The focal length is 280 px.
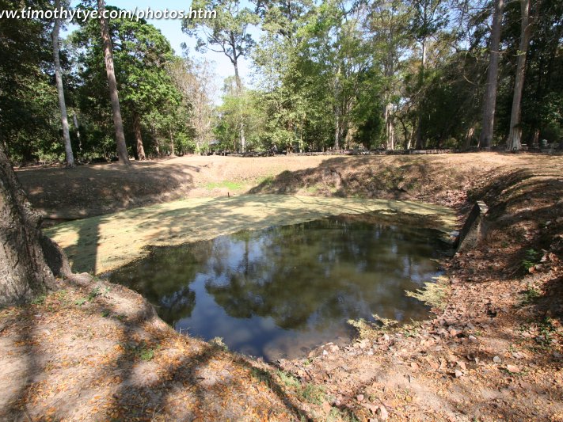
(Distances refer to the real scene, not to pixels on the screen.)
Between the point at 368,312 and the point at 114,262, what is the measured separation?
564cm

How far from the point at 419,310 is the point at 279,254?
3.53 m

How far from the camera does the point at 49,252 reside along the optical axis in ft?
11.4

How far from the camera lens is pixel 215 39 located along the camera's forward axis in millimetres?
30231

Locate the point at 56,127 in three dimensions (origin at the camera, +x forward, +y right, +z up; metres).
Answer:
(25.21, -20.07, 7.43)

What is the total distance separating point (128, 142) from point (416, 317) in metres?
28.7

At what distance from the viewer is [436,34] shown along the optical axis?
17556 millimetres

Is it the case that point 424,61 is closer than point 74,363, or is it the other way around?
point 74,363

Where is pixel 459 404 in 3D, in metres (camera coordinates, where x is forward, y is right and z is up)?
(2.31, 1.48, -1.60)

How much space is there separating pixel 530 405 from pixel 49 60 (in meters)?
21.5

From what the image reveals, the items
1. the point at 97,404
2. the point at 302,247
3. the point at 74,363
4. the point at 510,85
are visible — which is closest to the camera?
the point at 97,404

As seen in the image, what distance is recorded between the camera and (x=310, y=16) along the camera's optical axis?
23.6m

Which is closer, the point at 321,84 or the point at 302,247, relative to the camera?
the point at 302,247

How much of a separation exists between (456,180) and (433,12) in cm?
941

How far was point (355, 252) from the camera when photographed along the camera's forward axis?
6.84m

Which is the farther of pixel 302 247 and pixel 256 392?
pixel 302 247

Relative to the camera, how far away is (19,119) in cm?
1352

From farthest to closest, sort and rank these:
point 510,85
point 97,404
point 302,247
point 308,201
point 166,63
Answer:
point 166,63, point 510,85, point 308,201, point 302,247, point 97,404

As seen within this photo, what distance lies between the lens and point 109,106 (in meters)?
21.3

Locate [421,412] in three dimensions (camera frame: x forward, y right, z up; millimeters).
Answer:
(2279, 1148, -1653)

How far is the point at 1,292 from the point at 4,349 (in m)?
0.72

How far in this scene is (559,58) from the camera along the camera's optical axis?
14.8 m

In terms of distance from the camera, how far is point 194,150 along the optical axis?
3546cm
